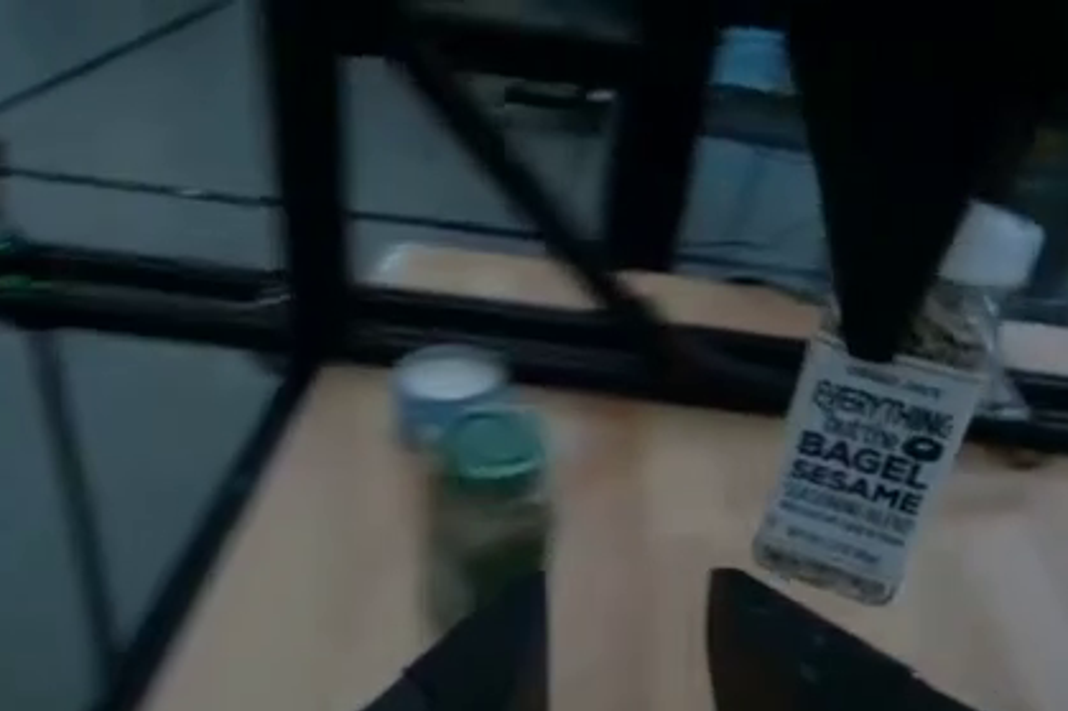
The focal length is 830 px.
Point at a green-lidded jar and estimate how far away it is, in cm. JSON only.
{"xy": [490, 495], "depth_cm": 29.9}
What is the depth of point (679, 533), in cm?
43.7
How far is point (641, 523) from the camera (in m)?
0.442
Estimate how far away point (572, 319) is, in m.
0.555
